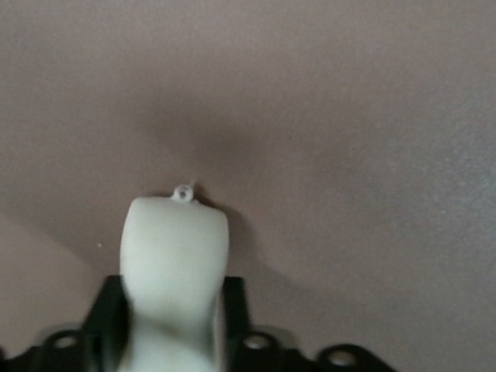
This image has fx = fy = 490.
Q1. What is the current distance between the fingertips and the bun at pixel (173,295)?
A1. 2.3 cm

